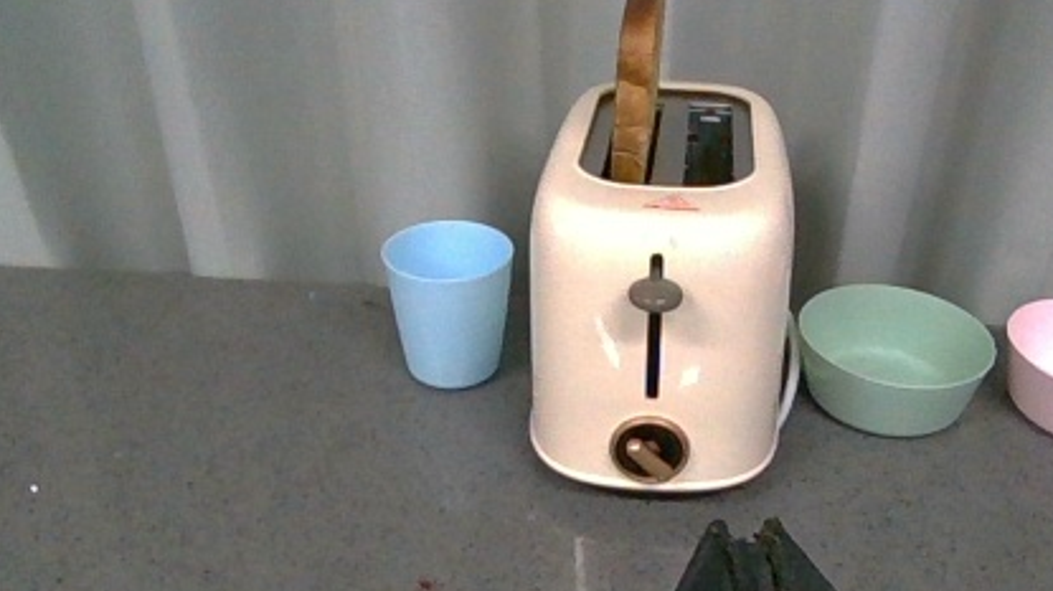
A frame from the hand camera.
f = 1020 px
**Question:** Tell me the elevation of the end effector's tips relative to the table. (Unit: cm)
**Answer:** 28.3 cm

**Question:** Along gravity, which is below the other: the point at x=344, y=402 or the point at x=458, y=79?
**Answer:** The point at x=344, y=402

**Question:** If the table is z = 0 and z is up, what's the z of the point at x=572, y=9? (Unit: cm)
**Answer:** 20.2 cm

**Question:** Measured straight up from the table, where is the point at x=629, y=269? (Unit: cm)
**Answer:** 14.6 cm

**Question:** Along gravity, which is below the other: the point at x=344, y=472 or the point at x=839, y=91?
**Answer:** The point at x=344, y=472

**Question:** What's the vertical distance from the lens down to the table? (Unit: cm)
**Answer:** 35.3 cm

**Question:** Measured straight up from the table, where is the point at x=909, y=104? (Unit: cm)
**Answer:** 15.9 cm

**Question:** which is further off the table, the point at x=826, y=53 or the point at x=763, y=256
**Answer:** The point at x=826, y=53

